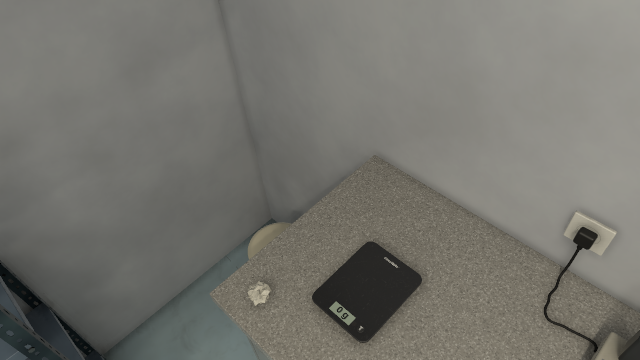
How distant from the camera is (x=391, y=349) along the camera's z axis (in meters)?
1.008

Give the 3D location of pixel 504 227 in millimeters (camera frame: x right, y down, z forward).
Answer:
(466, 120, 1181)

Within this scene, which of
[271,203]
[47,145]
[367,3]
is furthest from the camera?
[271,203]

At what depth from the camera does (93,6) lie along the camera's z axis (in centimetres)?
126.6

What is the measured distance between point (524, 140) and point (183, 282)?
1673 mm

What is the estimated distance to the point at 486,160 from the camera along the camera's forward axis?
1.090 m

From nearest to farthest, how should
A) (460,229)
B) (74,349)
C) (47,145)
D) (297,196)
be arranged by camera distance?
(460,229) → (47,145) → (74,349) → (297,196)

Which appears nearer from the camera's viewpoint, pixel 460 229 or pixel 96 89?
pixel 460 229

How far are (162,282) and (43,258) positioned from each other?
579 mm

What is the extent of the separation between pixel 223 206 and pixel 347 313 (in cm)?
116.4

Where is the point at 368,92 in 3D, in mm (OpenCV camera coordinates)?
(130, -235, 1256)

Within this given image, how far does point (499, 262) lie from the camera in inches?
44.44

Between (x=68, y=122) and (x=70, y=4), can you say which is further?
(x=68, y=122)

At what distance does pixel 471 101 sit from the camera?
102.0 centimetres

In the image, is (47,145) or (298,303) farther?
(47,145)

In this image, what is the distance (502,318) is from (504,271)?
0.401 ft

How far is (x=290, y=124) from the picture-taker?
168.0 cm

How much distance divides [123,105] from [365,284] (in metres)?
0.953

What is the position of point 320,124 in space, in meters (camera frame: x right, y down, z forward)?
(0.002, -0.182, 1.531)

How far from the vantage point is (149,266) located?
1.934 m

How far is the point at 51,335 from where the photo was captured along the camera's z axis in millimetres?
1533

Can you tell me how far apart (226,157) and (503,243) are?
1178mm

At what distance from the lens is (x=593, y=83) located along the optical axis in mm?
803
